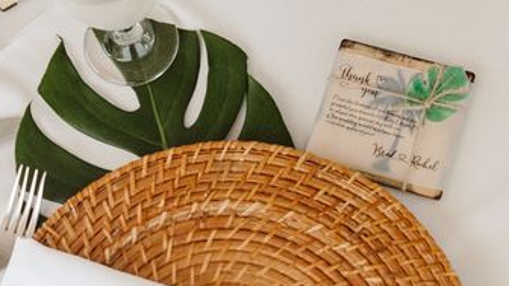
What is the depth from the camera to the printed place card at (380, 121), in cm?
84.3
